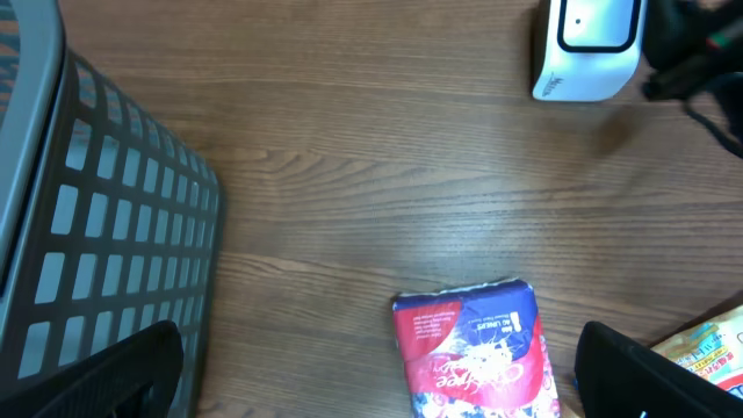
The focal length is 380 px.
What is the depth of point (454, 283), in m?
0.407
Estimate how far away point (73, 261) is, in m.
0.207
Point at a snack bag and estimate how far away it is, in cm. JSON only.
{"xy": [470, 338], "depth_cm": 34.3}
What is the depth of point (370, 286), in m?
0.415
